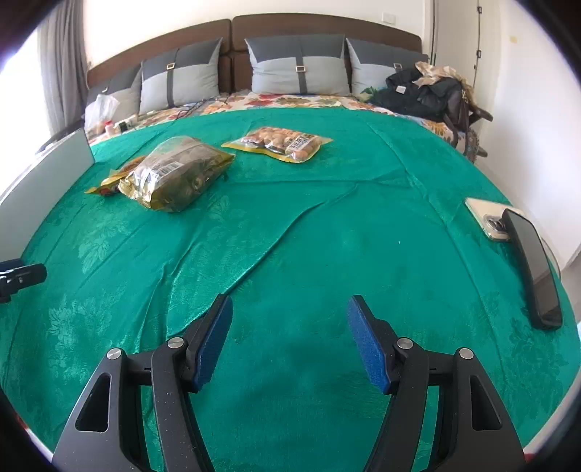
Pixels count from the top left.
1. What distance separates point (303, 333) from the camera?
Around 12.7 cm.
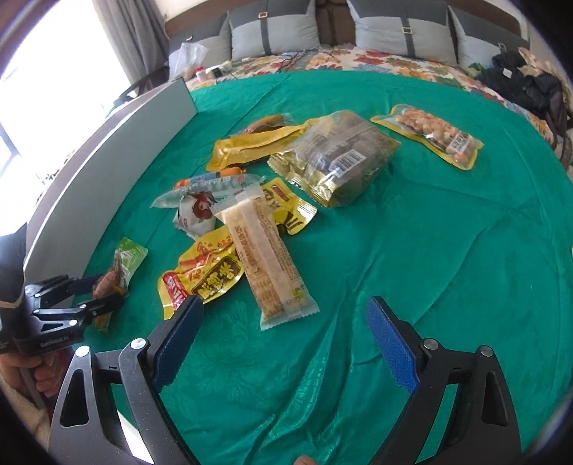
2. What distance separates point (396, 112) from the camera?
Around 24.8 cm.
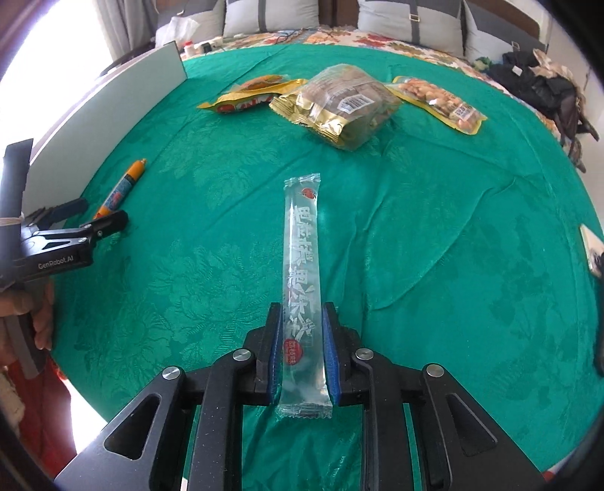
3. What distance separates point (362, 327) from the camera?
Around 11.5 cm.
